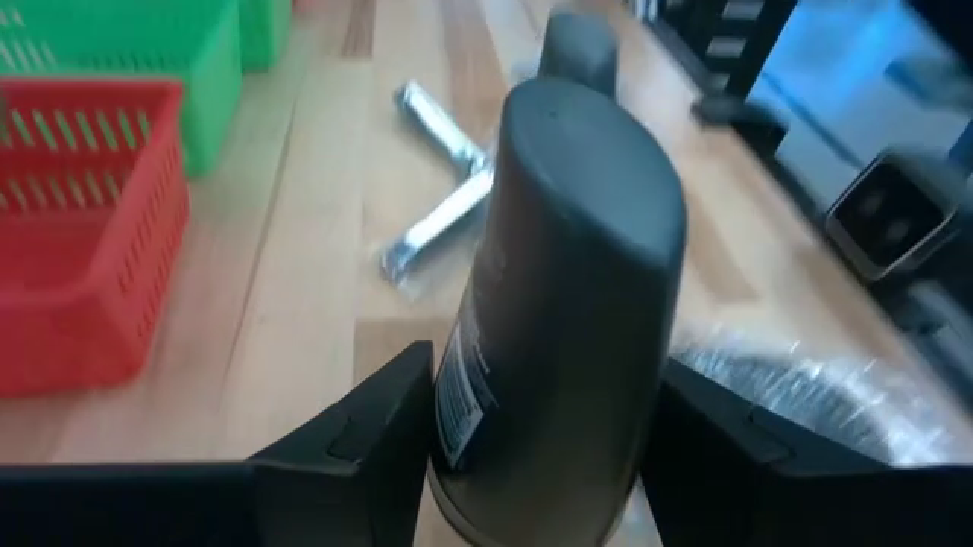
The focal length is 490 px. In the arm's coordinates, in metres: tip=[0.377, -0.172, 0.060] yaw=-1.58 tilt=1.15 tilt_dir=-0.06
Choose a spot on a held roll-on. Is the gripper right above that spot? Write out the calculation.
Held roll-on: pixel (570, 228)
Where the gripper would land: (535, 363)
Gap right in the picture ~ -0.005 m (measured in the arm's xy plane; from this camera angle, the point appears right of the landing spot)
Gap up in the picture ~ -0.019 m (measured in the arm's xy plane; from this camera angle, the point appears above the landing spot)
Picture right, in the arm's axes = (cos(yaw), sin(yaw)) = (cos(-1.58), sin(-1.58)) = (-0.009, -1.000)
Picture up, in the arm's axes = (-sin(yaw), cos(yaw)) = (1.000, -0.009)
Move = gap right * picture right + gap up * picture up = -0.005 * (-0.009, -1.000) + (-0.019) * (1.000, -0.009) = (-0.019, 0.005) m
Target = tip + move = (0.377, -0.172) + (-0.019, 0.005) = (0.358, -0.167) m
Distance to move = sqrt((-0.019)**2 + 0.005**2) = 0.01965 m
Lined up (within 0.02 m)? 0.01965 < 0.02, so yes
